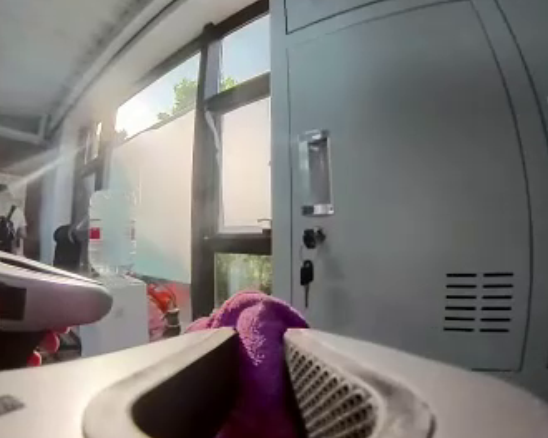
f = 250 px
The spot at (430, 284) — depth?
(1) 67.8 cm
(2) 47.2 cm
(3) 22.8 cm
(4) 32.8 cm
3
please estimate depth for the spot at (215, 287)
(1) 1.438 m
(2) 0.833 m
1
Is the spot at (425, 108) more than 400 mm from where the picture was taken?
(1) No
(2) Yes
1
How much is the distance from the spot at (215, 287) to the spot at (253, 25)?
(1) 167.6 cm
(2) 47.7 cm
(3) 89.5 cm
1
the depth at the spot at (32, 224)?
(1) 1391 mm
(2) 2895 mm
2
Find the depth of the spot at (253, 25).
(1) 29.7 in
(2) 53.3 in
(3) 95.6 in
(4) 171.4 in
2
